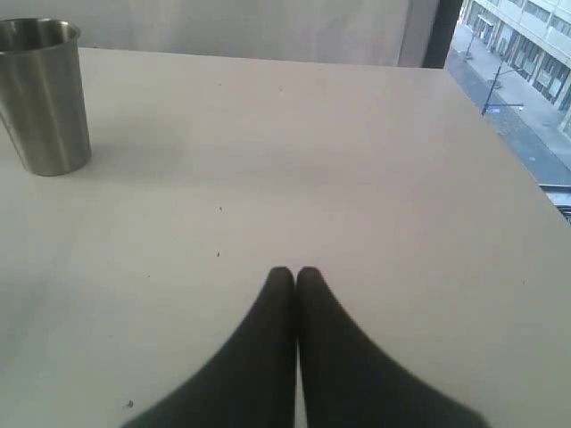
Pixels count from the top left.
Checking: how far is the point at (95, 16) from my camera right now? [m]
~0.752 m
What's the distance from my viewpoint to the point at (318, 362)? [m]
~0.075 m
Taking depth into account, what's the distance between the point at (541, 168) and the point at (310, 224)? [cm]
~196.9 cm
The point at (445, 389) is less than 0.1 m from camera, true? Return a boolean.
false
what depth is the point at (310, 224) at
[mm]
~398 mm
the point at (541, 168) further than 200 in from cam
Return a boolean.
false
